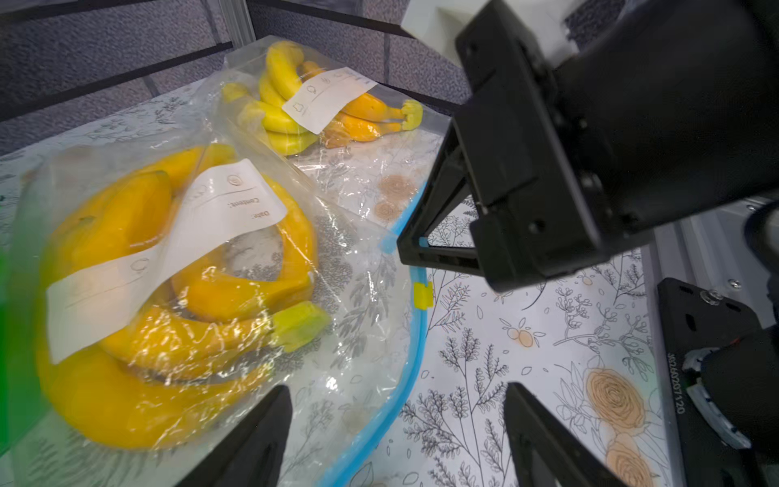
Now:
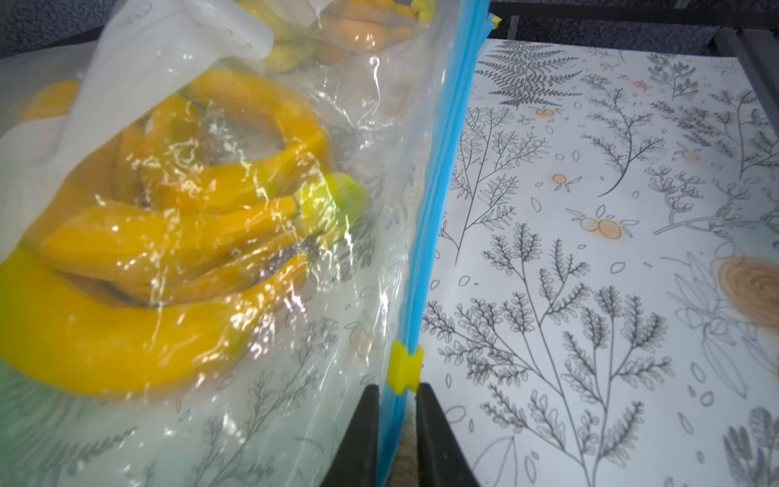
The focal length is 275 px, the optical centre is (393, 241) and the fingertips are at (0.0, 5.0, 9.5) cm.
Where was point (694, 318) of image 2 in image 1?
[566, 413]
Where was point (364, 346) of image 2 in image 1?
[354, 425]
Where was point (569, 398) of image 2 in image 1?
[484, 468]
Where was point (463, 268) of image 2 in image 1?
[425, 363]
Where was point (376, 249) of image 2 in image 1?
[365, 342]
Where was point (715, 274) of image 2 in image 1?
[585, 380]
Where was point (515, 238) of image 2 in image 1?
[462, 340]
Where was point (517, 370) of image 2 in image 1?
[453, 446]
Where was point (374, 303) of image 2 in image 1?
[362, 390]
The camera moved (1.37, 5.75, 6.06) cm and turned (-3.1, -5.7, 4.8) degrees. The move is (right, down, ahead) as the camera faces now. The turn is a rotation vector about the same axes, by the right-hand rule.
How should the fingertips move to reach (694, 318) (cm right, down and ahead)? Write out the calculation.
Same point in image 1: (566, 413)
Lens distortion: small
With the camera's turn undone = (566, 413) rotated by (3.1, 5.7, -4.8) degrees = (615, 388)
Parallax in x = 615 - 694 = -79 px
Pixels from centre = 615 - 393 = 222 px
Depth = (focal length × move right - pixels from centre × move ahead) / parallax = (275 × 1.37 - 222 × 6.06) / (-79) = (376.75 - 1345.32) / (-79) = -968.57 / (-79) = 12.3 cm
Right of the camera = (x - centre x) × depth / focal length = (694 - 393) × 12.3 / 275 = 13.5 cm
Down from the camera = (y - centre y) × depth / focal length = (318 - 241) × 12.3 / 275 = 3.4 cm
From the fingertips = (right, down, depth) - fingertips = (13.5, 3.4, 12.3) - (0.0, 5.0, 9.5) = (13.5, -1.6, 2.8) cm
Would closing now pinch that exact spot? no
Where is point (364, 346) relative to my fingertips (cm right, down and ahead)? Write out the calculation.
Same point in image 1: (354, 425)
Lens distortion: small, but non-square pixels can throw off triangulation
Estimated depth ≈ 12.3 cm
Right of the camera ≈ -1.3 cm
Down from the camera ≈ 4.4 cm
From the fingertips = (right, down, depth) - fingertips = (-1.3, 4.4, 12.3) - (0.0, 5.0, 9.5) = (-1.3, -0.6, 2.8) cm
Would closing now pinch that exact spot? no
